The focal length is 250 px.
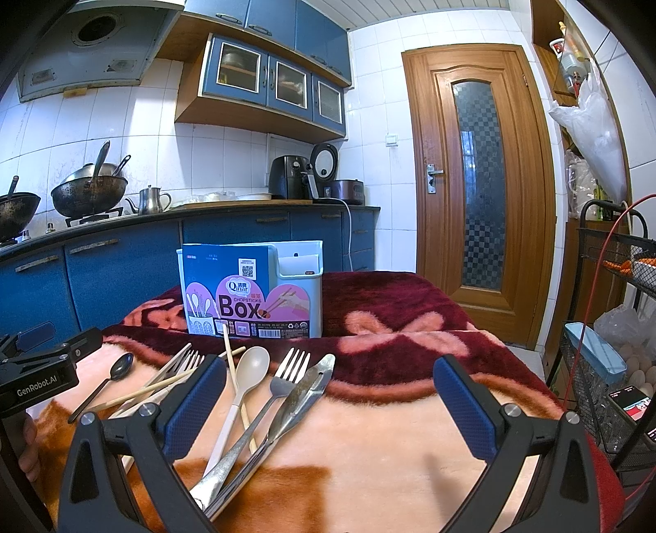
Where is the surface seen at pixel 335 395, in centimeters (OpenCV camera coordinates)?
(0.5, 8.9, 18.7)

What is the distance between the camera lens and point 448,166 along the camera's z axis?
1.220 metres

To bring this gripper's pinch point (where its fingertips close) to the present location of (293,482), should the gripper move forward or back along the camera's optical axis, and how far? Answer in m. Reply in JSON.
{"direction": "back", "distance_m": 0.021}

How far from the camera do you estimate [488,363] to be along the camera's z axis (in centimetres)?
20.3

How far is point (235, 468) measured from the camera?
0.113 meters

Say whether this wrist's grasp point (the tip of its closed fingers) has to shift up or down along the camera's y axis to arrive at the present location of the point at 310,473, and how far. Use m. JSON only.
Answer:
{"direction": "down", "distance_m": 0.072}

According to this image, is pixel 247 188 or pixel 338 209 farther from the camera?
pixel 247 188

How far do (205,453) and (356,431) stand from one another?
0.336ft

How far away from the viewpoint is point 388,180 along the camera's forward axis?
149.2cm

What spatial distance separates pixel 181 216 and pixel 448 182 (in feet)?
4.403

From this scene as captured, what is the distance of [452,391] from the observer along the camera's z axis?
87 millimetres

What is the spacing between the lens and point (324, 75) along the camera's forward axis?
4.036 ft

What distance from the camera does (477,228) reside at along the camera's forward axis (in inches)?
48.45

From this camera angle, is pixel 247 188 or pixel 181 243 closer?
pixel 181 243

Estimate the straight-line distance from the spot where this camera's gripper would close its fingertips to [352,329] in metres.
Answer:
0.214

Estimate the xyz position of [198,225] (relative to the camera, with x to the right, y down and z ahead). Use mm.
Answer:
(-407, -185, 695)

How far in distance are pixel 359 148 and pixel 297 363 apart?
66.31 inches

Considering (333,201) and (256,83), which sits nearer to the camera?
(256,83)

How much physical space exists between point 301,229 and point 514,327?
1.330 m

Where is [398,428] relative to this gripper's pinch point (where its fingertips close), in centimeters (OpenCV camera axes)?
(4.6, 6.2, 1.7)

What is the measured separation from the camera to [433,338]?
10.31 inches

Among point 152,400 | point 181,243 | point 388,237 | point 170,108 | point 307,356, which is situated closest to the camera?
point 152,400

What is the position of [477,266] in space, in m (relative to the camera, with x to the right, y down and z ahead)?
(0.866, -0.106, 1.281)

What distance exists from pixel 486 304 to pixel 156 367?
1.551 metres

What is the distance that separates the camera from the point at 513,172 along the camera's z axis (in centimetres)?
100.9

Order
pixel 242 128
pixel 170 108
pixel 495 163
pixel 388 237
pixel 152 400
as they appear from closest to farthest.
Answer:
1. pixel 152 400
2. pixel 170 108
3. pixel 495 163
4. pixel 242 128
5. pixel 388 237

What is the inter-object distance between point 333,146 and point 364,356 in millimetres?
1654
